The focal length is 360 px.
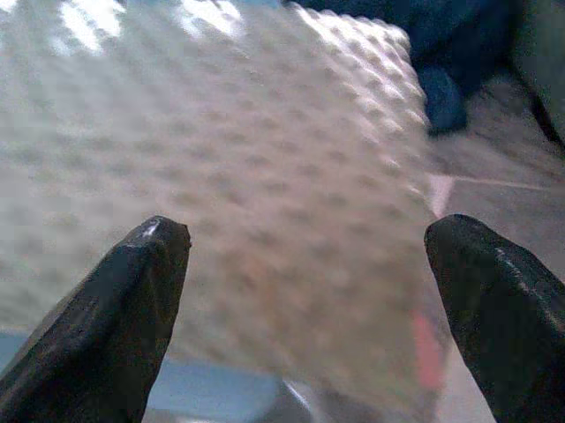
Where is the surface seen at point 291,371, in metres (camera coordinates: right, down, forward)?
(0.003, 0.064, 0.142)

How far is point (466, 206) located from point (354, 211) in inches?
23.76

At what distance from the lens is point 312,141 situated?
0.167 m

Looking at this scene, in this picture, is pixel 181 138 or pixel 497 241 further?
pixel 181 138

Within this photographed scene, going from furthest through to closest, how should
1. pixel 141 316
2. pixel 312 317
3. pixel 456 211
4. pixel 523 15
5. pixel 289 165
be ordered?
pixel 523 15 → pixel 456 211 → pixel 289 165 → pixel 312 317 → pixel 141 316

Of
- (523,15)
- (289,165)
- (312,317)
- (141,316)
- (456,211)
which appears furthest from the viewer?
(523,15)

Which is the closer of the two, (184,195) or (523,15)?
(184,195)

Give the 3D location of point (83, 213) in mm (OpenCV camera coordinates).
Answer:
(-83, 1, 145)

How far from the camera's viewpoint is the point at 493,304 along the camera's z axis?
72 millimetres

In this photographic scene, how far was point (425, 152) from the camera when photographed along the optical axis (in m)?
0.174

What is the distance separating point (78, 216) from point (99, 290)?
9.8cm

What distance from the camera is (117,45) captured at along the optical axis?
0.662 feet

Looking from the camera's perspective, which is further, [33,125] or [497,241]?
[33,125]

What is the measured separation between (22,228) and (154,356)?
0.105 metres

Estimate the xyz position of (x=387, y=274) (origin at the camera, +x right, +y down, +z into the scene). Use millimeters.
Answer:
(40, 25, 139)

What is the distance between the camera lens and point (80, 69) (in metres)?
0.190

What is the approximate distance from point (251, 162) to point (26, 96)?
0.412ft

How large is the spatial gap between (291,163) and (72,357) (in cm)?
12.0

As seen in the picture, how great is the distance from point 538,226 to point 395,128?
1.972 ft

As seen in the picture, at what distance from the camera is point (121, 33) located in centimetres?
20.9

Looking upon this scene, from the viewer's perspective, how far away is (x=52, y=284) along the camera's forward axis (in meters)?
0.139

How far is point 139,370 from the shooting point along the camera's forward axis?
0.070 meters

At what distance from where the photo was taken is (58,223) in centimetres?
14.4
